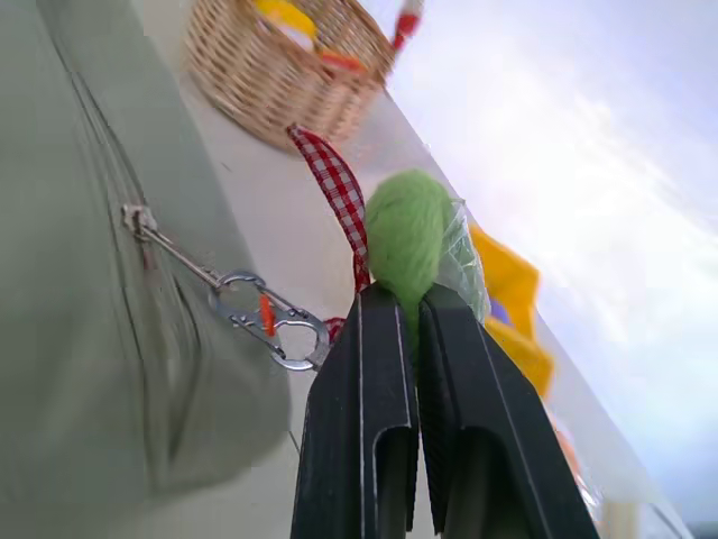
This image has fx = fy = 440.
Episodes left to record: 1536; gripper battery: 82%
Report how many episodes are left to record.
There are 1536 episodes left to record.

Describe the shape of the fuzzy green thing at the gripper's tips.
It has a rounded, bulb-like top that narrows toward the gripper's tips.

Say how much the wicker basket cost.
I can't tell the basket's price from a photo.

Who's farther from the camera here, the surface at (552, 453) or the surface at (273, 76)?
the surface at (273, 76)

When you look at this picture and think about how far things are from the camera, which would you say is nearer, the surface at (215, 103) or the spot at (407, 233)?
the spot at (407, 233)

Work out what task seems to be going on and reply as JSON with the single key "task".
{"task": "using the gripper to handle a fuzzy green item near a zippered bag with a metal clip"}

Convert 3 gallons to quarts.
12 quarts

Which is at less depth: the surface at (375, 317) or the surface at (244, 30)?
the surface at (375, 317)

